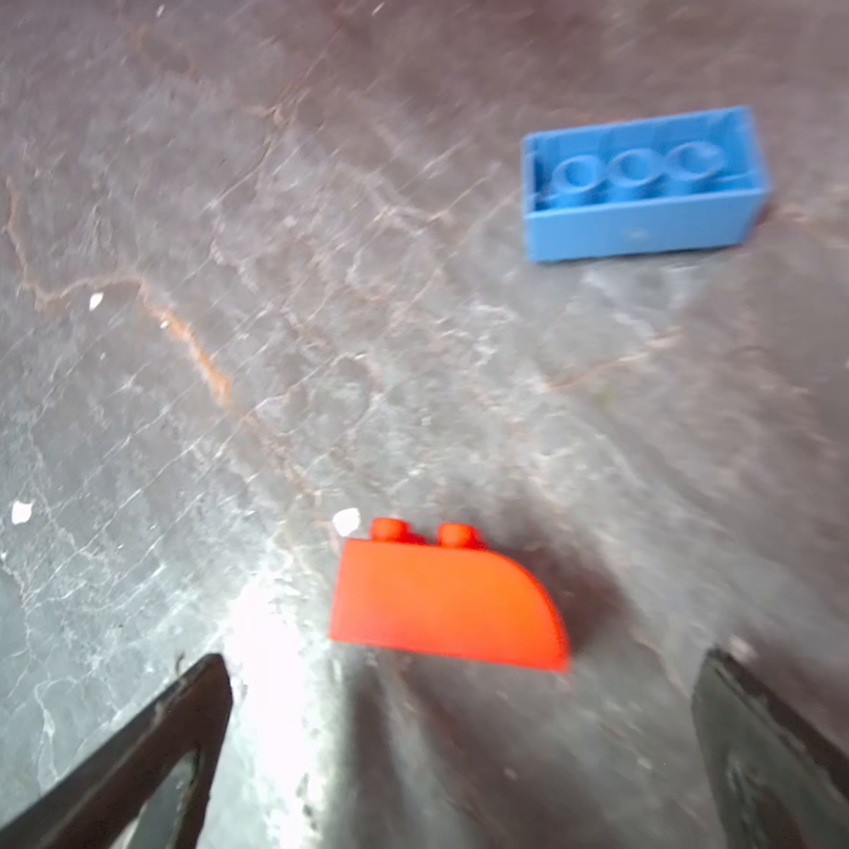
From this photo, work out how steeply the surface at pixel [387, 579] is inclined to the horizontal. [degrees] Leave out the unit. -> 2
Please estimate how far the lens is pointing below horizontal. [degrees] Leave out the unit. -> 64
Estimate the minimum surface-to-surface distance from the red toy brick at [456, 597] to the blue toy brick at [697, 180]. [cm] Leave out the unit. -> 8
